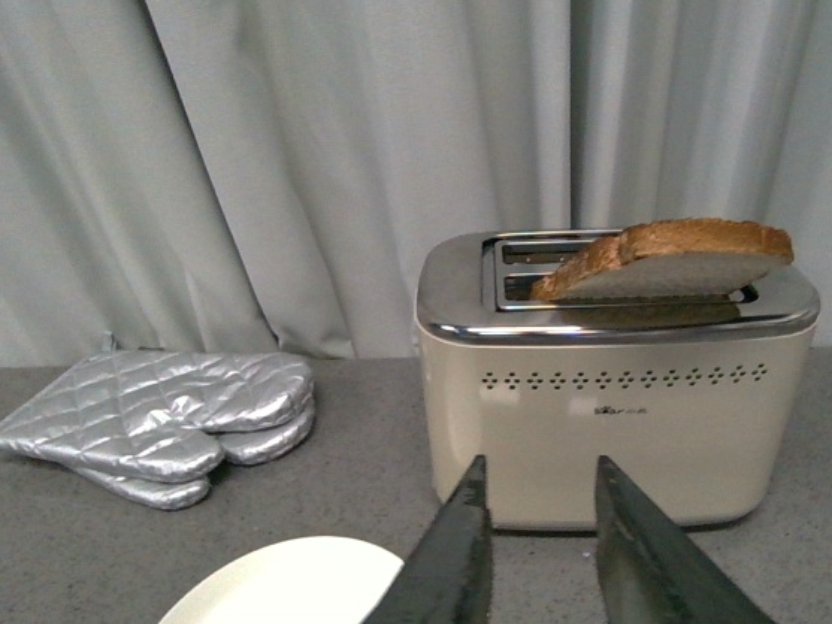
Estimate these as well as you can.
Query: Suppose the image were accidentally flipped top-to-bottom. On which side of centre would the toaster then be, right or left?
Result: right
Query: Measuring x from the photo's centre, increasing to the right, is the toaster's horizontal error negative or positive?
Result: positive
